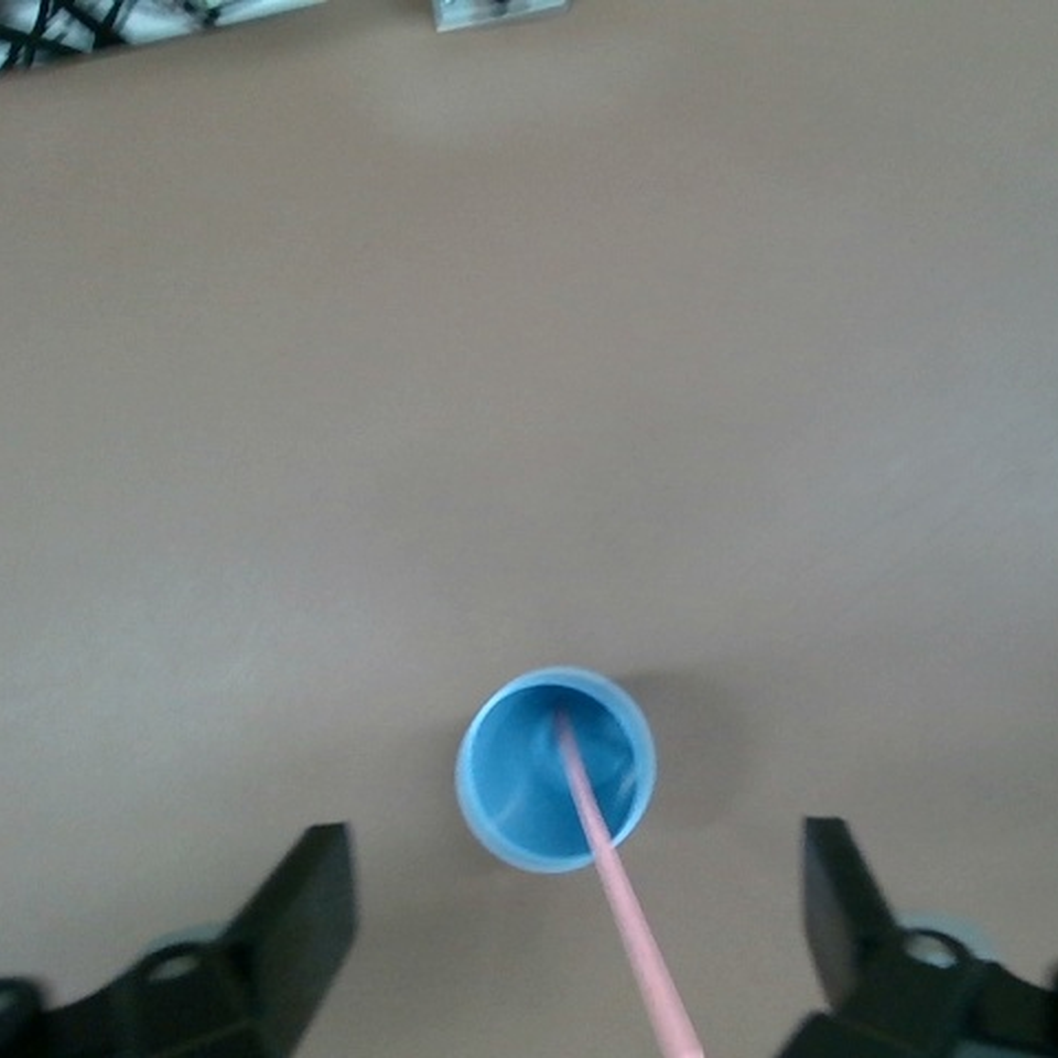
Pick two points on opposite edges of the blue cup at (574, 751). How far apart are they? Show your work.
Real size ≈ 9.4 cm
Edge pixels: (483, 843), (630, 696)
Size in pixels = √((630 − 483)² + (843 − 696)²) = 208 px
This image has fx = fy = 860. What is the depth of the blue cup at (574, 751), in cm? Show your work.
Depth = focal length × real size ÷ size in pixels = 860 × 9.4 ÷ 208 = 38.9 cm
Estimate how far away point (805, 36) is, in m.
0.491
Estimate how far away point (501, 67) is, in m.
0.495
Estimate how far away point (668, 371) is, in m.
0.470
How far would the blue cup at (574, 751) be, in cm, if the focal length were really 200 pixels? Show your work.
Depth = focal length × real size ÷ size in pixels = 200 × 9.4 ÷ 208 = 9.0 cm
